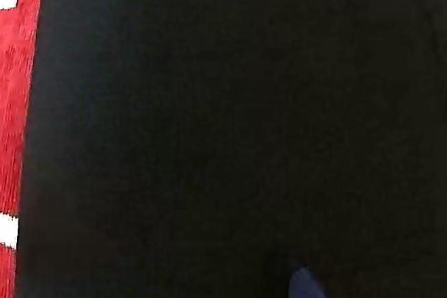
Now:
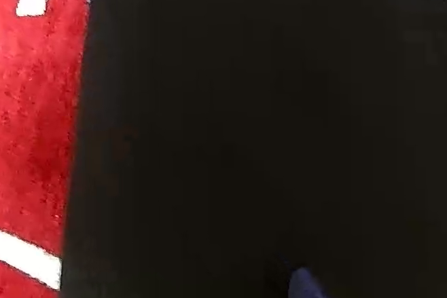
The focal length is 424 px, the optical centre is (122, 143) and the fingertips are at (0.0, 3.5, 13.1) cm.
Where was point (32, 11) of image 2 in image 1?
[5, 5]
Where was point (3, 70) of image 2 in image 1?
out of view
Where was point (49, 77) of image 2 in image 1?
[19, 62]
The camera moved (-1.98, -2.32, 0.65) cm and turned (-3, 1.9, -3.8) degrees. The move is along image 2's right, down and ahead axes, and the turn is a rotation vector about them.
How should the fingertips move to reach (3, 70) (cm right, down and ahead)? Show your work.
In image 1: out of view, so can't triangulate
Estimated depth ≈ 19.3 cm
Right of the camera ≈ -5.6 cm
Down from the camera ≈ -3.5 cm
Offset = (right, down, depth) - fingertips = (-5.6, -3.5, 19.3) - (0.0, 3.5, 13.1) = (-5.6, -7.0, 6.2) cm
Between the fingers? no
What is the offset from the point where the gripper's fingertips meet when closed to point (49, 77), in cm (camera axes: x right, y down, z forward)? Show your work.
In image 1: (19, 62)
Lens distortion: small
Without the rotation = (19, 62) rotated by (3, -1.9, 3.8) degrees = (9, 31)
Shift in y = 31 - 77 = -46 px
Pixels from centre = 31 - 143 = -112 px
Depth = (focal length * move down - pixels from centre * move ahead) / shift = (424 * (-2.32) - (-112) * 0.65) / (-46) = (-983.68 - (-72.8)) / (-46) = -910.88 / (-46) = 19.8 cm
Right of the camera = (x - centre x) * depth / focal length = (49 - 122) * 19.8 / 424 = -3.4 cm
Down from the camera = (y - centre y) * depth / focal length = (77 - 143) * 19.8 / 424 = -3.1 cm
Offset = (right, down, depth) - fingertips = (-3.4, -3.1, 19.8) - (0.0, 3.5, 13.1) = (-3.4, -6.6, 6.7) cm
Between the fingers? no
